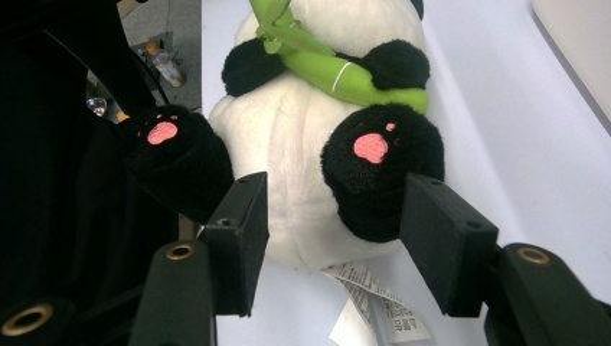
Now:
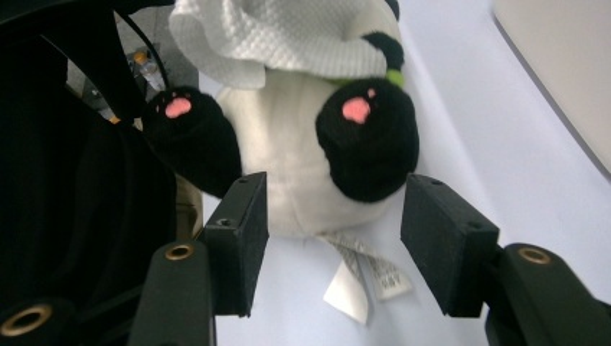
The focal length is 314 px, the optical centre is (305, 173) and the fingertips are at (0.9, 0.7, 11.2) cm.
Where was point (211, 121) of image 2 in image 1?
[199, 149]
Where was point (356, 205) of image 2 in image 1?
[367, 244]
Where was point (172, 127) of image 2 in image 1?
[153, 158]
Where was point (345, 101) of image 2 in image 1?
[357, 137]
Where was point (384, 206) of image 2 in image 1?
[397, 243]
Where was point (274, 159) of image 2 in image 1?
[274, 192]
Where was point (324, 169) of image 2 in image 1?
[331, 208]
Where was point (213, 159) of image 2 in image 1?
[203, 191]
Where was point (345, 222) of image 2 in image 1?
[354, 258]
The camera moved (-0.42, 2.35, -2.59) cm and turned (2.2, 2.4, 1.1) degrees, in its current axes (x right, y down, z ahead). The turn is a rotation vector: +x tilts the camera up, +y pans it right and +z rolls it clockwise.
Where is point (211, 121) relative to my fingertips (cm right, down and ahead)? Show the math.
In image 1: (199, 149)
Lens distortion: small
Corrected for the turn = (199, 149) rotated by (-2.2, -2.4, -1.1) degrees = (184, 163)
Disparity in y = 163 − 121 = 42 px
Pixels from centre = 163 − 173 = -10 px
Depth = (focal length × move down − pixels from centre × move ahead) ÷ disparity = (314 × 2.35 − (-10) × (-2.59)) ÷ 42 = (737.9 − 25.9) ÷ 42 = 712 ÷ 42 = 17.0 cm
Right of the camera = (x − centre x) × depth ÷ focal length = (211 − 305) × 17.0 ÷ 314 = -5.1 cm
Down from the camera = (y − centre y) × depth ÷ focal length = (121 − 173) × 17.0 ÷ 314 = -2.8 cm
From the fingertips = (right, down, depth) − fingertips = (-5.1, -2.8, 17.0) − (0.9, 0.7, 11.2) = (-6.0, -3.5, 5.8) cm
Would closing now pinch that exact spot? no
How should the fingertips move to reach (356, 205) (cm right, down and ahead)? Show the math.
In image 1: (367, 244)
Lens distortion: small
Corrected for the turn = (367, 244) rotated by (-2.2, -2.4, -1.1) degrees = (355, 255)
Disparity in y = 255 − 205 = 50 px
Pixels from centre = 255 − 173 = 82 px
Depth = (focal length × move down − pixels from centre × move ahead) ÷ disparity = (314 × 2.35 − 82 × (-2.59)) ÷ 50 = (737.9 − (-212.38)) ÷ 50 = 950.28 ÷ 50 = 19.0 cm
Right of the camera = (x − centre x) × depth ÷ focal length = (356 − 305) × 19.0 ÷ 314 = 3.1 cm
Down from the camera = (y − centre y) × depth ÷ focal length = (205 − 173) × 19.0 ÷ 314 = 1.9 cm
From the fingertips = (right, down, depth) − fingertips = (3.1, 1.9, 19.0) − (0.9, 0.7, 11.2) = (2.2, 1.2, 7.8) cm
Would closing now pinch that exact spot? no
